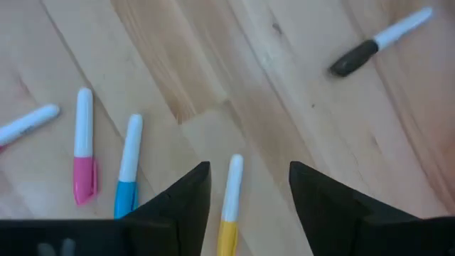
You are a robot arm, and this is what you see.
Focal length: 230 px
<question>Suppose a caption reads 'the yellow-capped marker at pixel x=228, y=227 appears on the right side of the blue-capped marker at pixel x=126, y=188'. Is the caption in error?
A. no B. yes</question>
<answer>A. no</answer>
<question>If a robot misplaced the yellow-capped marker at pixel x=228, y=227 onto the blue-capped marker at pixel x=126, y=188's location, which direction in the image fixes it, left or right?
A. right B. left</question>
<answer>A. right</answer>
